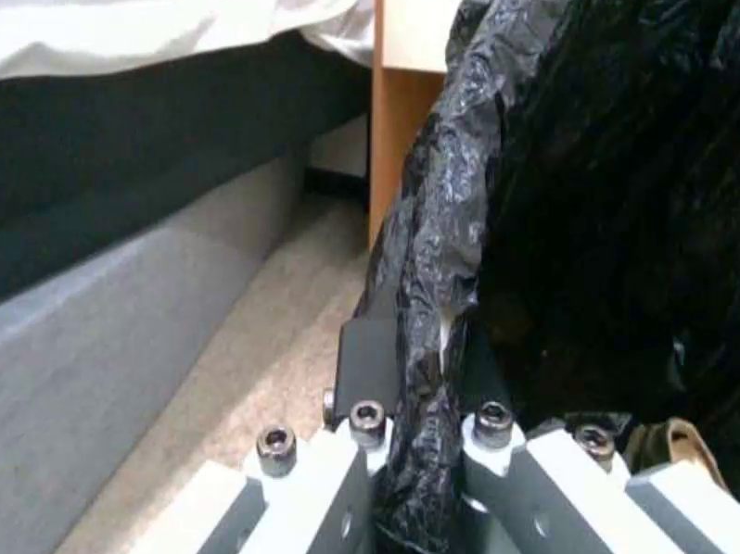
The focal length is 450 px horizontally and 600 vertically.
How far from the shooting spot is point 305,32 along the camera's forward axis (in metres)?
0.60

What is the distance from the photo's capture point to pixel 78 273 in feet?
1.27

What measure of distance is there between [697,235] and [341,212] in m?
0.88

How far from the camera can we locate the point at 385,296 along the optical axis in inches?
5.24

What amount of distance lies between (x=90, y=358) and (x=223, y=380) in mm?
195

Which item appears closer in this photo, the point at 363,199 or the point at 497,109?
the point at 497,109

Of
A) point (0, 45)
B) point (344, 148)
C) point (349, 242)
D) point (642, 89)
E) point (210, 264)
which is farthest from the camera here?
point (344, 148)

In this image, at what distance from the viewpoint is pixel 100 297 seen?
407 millimetres

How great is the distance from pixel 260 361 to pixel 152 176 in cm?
24.7

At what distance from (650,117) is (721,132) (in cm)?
2.6

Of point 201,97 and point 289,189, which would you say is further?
point 289,189

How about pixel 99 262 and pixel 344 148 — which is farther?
pixel 344 148

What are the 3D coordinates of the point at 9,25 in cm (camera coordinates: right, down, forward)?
(-20.8, -10.9, 26.3)

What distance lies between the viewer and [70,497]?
0.40 metres

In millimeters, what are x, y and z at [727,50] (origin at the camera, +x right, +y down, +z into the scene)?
(119, -57, 154)

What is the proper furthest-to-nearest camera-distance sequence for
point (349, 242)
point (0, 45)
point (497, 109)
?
point (349, 242)
point (0, 45)
point (497, 109)

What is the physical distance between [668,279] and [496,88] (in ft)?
0.45

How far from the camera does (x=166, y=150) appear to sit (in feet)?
1.45

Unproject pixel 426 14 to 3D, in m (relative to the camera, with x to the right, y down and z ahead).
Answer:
(0.074, -0.260, 0.610)

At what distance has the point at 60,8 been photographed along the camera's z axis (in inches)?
11.24

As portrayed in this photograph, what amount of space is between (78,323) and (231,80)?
24.2 cm

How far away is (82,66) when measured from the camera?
1.030ft

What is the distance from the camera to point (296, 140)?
2.206 ft
